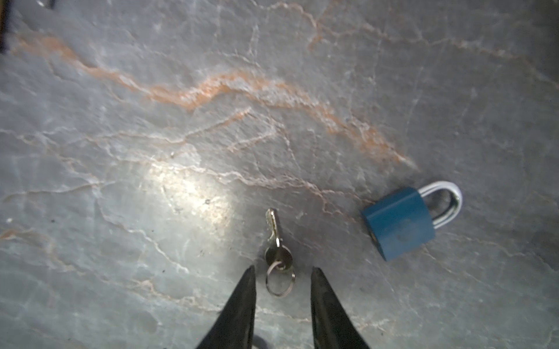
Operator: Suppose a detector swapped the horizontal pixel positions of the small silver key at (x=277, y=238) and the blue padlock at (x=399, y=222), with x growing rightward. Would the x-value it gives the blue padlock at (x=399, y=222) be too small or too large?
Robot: too small
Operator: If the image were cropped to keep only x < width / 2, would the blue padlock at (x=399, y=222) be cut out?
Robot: yes
